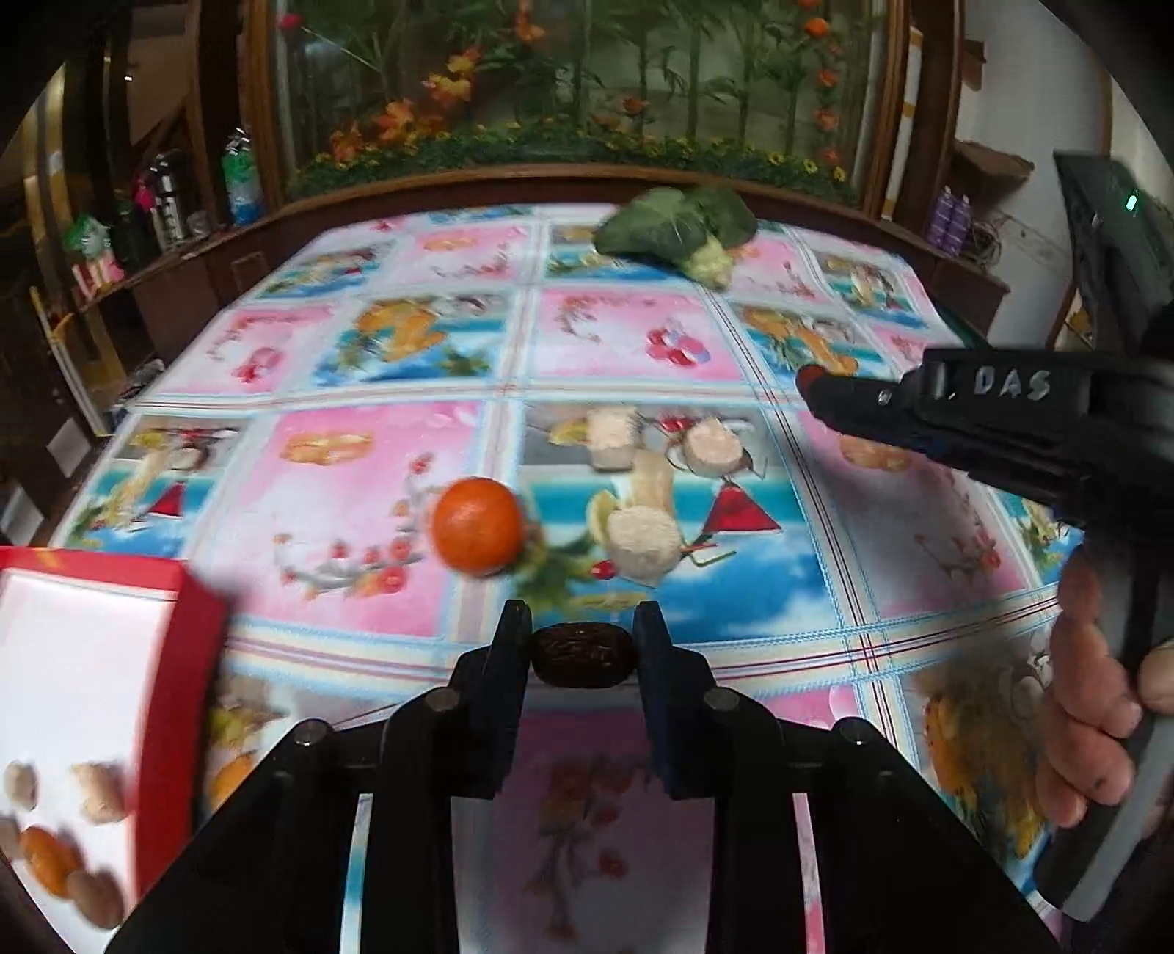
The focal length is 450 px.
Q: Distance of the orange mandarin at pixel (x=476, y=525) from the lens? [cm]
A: 14 cm
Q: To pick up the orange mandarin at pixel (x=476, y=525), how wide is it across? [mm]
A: 33 mm
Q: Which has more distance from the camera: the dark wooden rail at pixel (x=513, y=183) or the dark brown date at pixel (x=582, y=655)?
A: the dark wooden rail
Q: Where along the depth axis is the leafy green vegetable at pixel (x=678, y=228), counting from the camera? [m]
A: 0.32 m
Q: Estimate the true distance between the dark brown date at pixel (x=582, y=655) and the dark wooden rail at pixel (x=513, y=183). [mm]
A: 1205 mm
